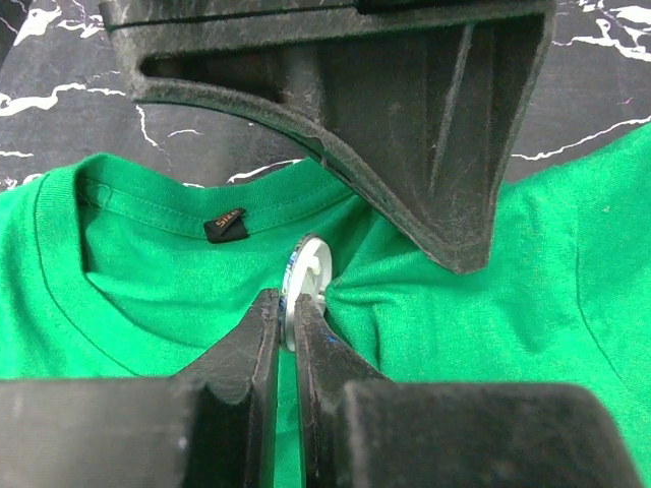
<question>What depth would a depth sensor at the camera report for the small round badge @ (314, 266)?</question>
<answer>about 14.8 cm</answer>
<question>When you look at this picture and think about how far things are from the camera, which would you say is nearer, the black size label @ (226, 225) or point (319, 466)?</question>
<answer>point (319, 466)</answer>
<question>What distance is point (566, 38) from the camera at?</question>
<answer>about 20.6 cm</answer>
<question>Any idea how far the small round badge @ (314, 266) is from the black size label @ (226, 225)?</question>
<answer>about 5.4 cm</answer>
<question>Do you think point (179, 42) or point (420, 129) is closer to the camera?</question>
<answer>point (179, 42)</answer>
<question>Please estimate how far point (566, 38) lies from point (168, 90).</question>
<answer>about 19.8 cm</answer>
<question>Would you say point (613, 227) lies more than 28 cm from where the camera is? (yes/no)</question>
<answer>no</answer>
